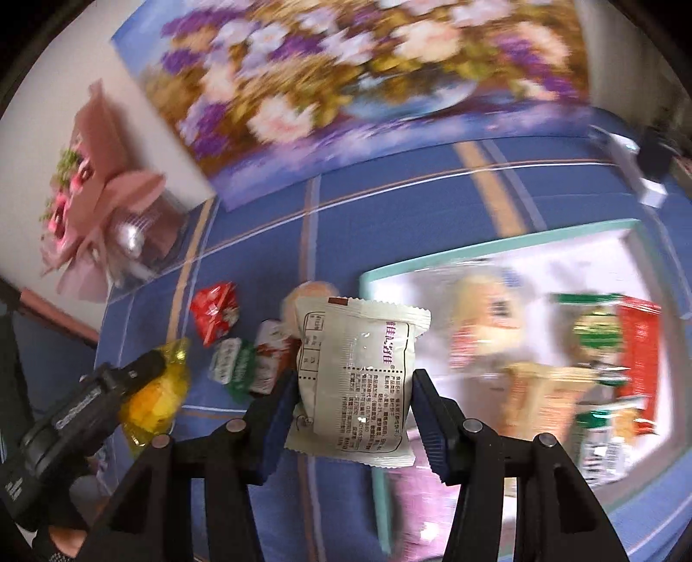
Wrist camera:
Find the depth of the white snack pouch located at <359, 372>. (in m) Approximately 0.111m.
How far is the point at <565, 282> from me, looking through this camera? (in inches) Approximately 6.7in.
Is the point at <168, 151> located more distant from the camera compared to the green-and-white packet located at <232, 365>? Yep.
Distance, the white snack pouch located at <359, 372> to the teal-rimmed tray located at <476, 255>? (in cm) Approximately 14.1cm.
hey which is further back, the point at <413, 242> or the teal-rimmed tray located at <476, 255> The point at <413, 242>.
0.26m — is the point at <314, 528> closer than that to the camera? Yep.
